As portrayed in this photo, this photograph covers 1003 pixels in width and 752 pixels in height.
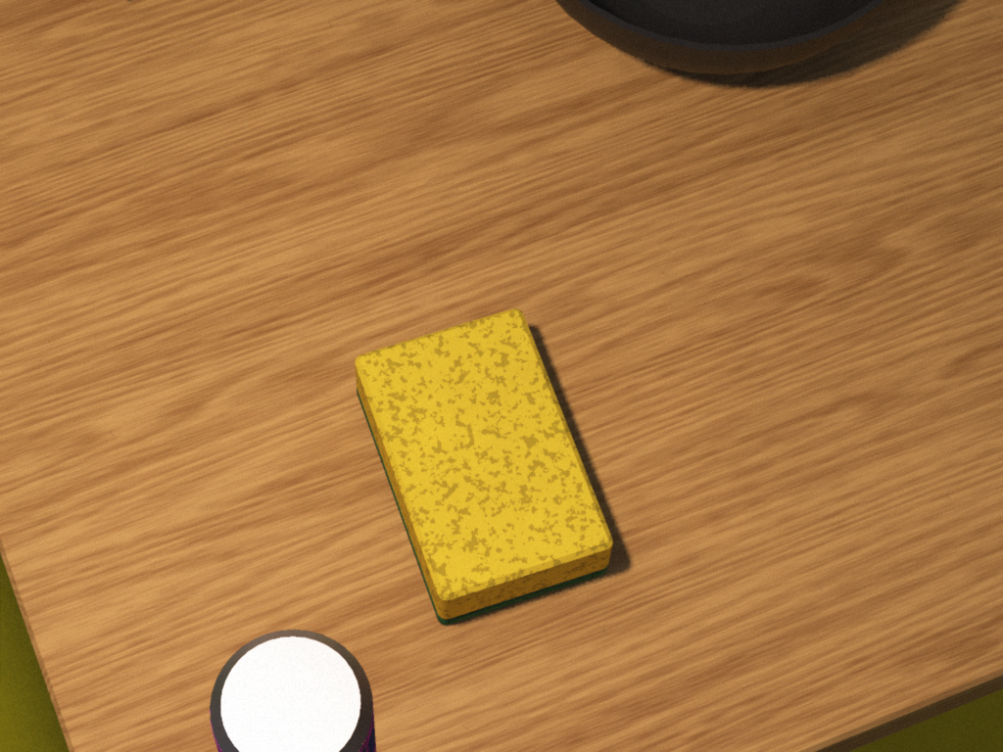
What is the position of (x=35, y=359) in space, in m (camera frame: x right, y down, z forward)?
(-0.190, -0.007, 0.954)

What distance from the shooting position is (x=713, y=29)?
102.6 cm

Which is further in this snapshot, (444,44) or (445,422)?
(444,44)

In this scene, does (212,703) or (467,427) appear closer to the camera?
(212,703)

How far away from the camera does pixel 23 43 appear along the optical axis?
1018mm

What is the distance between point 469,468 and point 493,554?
3.7 cm

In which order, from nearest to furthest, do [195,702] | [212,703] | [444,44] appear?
[212,703] < [195,702] < [444,44]

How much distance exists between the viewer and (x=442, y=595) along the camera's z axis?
884 millimetres

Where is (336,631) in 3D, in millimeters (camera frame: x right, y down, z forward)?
(-64, 99, 909)

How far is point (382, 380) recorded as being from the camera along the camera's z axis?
36.22 inches

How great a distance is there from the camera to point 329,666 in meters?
0.763

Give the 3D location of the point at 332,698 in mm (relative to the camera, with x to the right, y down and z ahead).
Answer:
(-55, 105, 759)

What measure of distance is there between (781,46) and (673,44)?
44 mm

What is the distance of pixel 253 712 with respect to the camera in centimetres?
75.6

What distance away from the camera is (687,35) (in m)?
1.022

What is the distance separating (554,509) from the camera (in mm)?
899

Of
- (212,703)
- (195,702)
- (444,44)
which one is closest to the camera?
(212,703)

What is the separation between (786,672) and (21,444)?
0.317 meters

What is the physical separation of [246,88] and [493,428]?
20.5cm

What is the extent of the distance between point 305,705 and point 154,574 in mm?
177

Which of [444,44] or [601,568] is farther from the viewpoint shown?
[444,44]

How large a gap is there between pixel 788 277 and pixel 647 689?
19.1cm

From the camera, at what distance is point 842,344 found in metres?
0.968
